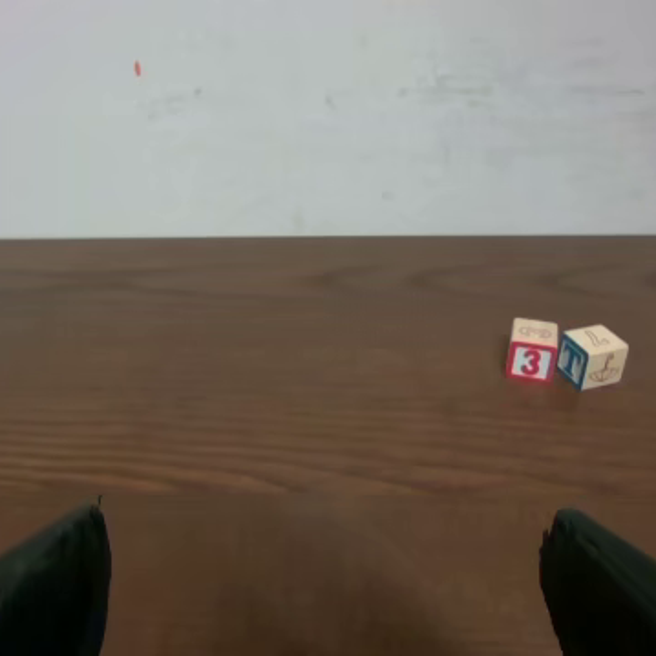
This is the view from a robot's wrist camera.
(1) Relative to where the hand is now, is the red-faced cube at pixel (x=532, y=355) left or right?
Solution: right
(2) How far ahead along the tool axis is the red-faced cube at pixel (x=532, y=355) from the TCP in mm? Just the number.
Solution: 273
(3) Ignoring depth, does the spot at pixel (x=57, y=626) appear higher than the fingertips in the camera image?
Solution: no
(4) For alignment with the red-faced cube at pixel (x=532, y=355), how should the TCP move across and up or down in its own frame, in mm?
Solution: right by 135, down by 116
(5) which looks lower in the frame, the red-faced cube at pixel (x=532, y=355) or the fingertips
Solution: the fingertips
